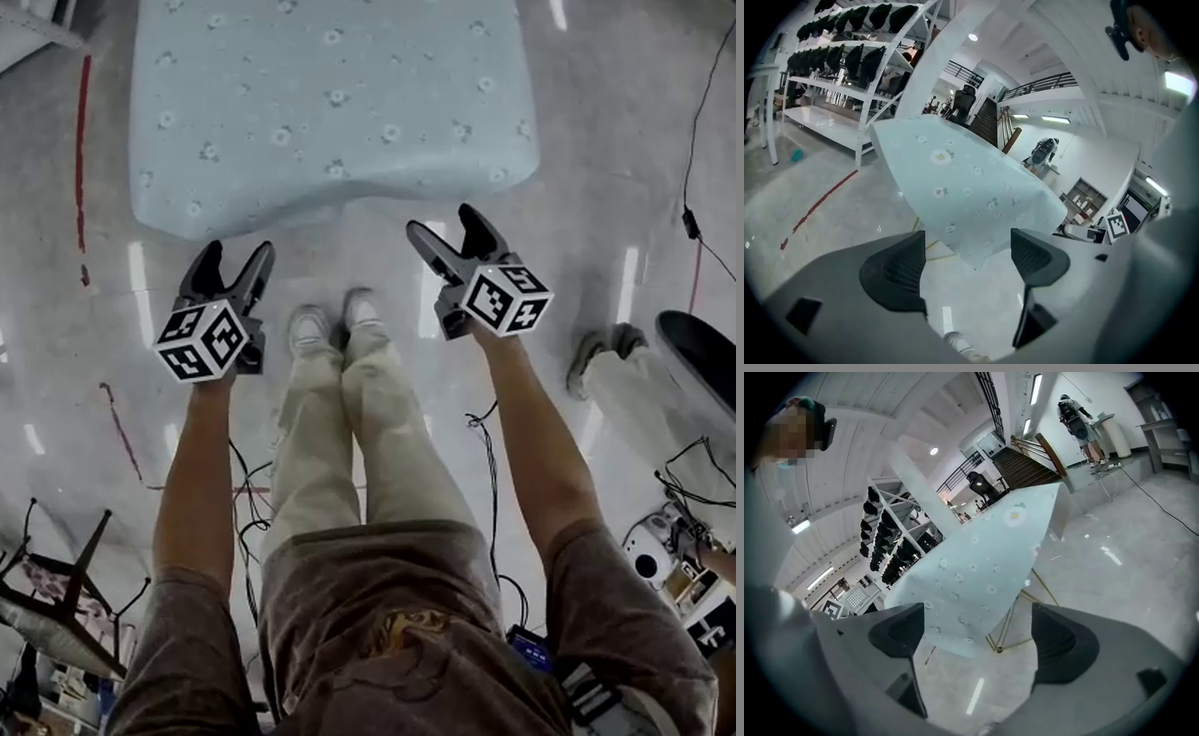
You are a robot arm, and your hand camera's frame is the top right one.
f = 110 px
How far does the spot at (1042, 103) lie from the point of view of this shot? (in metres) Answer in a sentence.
I'd estimate 2.70 m.
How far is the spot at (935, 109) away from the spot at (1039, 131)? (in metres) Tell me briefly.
Best guess: 5.28 m.
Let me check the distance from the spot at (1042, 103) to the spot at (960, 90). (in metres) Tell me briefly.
Somewhere around 2.84 m.
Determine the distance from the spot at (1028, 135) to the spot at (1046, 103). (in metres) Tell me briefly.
Approximately 1.85 m.
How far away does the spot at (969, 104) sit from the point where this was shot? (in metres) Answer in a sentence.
That's 1.82 m.
